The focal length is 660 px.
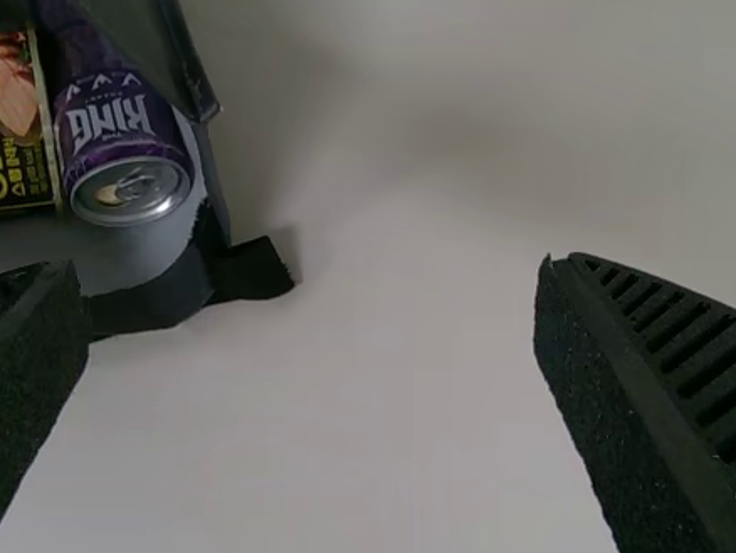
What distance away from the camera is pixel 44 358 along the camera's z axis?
10.1cm

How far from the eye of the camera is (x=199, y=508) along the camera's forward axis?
0.287 m

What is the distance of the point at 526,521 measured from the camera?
0.814 feet

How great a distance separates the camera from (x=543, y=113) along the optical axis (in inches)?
11.16

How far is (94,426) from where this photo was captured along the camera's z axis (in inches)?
12.31

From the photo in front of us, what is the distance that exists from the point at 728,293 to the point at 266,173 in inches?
8.05

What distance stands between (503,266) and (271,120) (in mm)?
138

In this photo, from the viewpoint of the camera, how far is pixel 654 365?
0.085 m

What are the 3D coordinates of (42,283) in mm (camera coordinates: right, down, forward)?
(-52, 1, 104)

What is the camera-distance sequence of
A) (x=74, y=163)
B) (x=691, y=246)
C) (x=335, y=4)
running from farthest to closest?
(x=335, y=4)
(x=74, y=163)
(x=691, y=246)

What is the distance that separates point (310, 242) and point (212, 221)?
46mm

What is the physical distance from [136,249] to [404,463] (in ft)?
0.548

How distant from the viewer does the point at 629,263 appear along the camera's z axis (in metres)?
0.258

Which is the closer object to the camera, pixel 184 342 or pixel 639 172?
pixel 639 172

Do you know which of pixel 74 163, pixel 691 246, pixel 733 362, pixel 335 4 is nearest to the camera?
pixel 733 362

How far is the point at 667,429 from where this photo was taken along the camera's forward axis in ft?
0.244

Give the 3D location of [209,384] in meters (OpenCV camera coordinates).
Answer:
(-0.072, 0.048, 0.300)

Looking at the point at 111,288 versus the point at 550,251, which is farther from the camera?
the point at 111,288

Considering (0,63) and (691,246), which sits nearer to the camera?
(691,246)

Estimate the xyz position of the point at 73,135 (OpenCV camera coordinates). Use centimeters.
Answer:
(-13.5, -6.5, 29.5)

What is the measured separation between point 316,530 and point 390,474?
0.123 feet

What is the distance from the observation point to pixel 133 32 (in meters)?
0.215

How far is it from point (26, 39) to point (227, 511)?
9.16 inches
